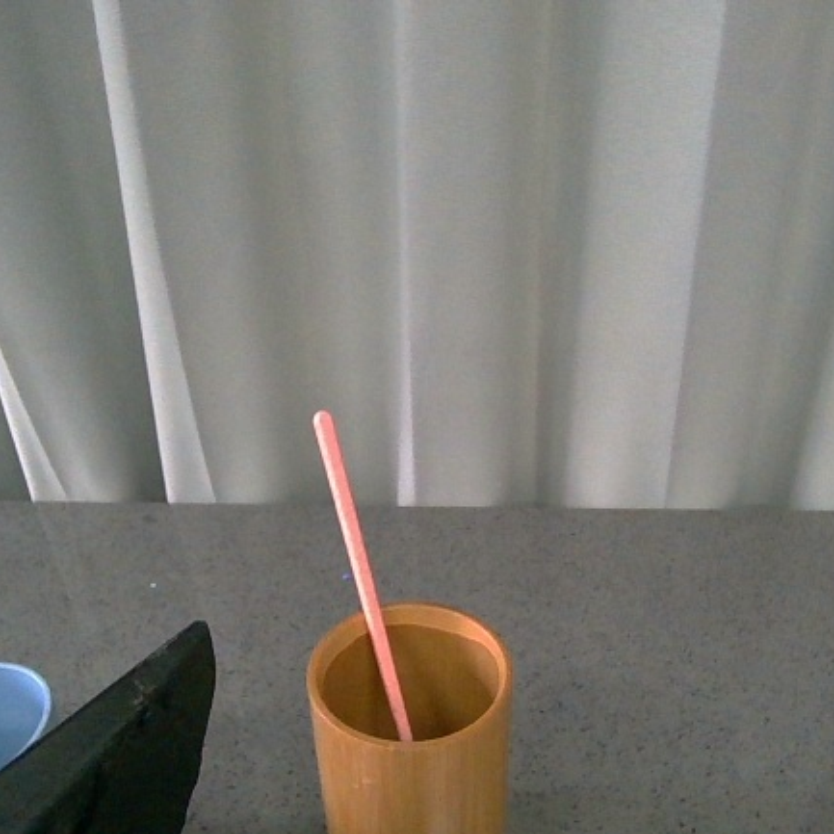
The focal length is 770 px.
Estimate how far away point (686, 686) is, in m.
0.47
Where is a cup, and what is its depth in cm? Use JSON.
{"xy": [415, 807], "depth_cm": 29.0}
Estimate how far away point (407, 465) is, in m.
0.64
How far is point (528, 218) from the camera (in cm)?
54.1
